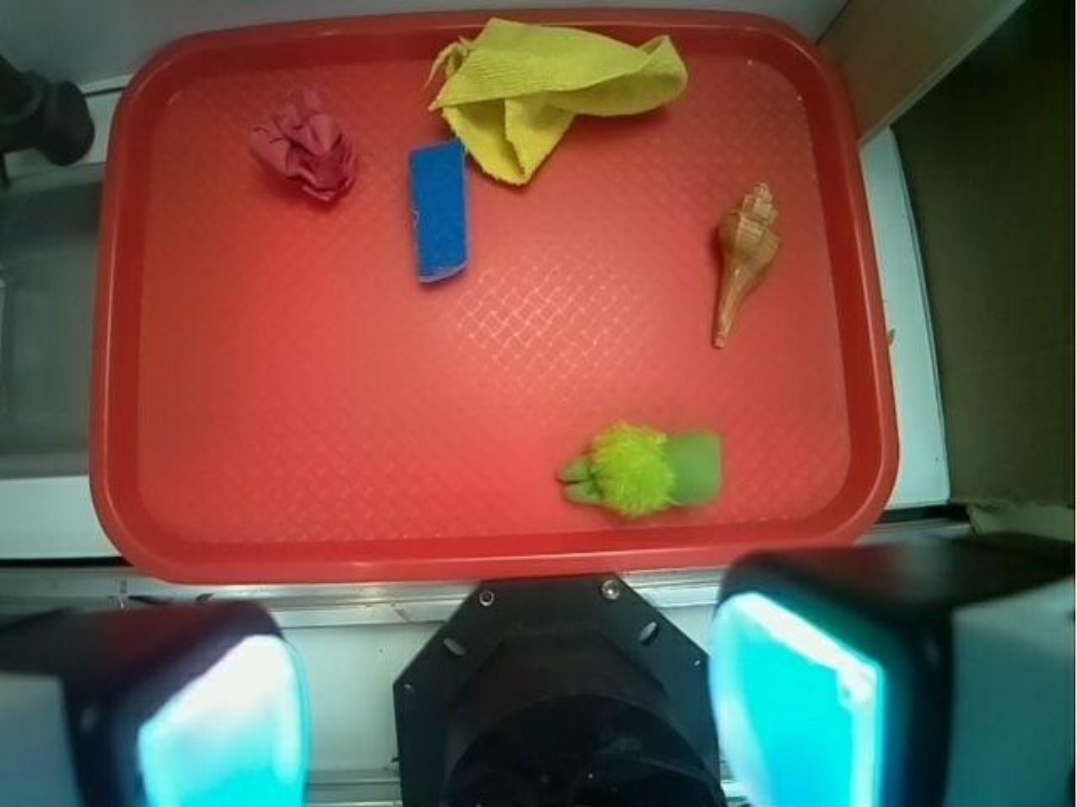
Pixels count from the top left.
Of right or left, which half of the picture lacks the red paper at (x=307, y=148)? right
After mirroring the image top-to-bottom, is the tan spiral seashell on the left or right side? right
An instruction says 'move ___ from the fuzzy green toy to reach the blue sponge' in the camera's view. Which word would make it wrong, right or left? right
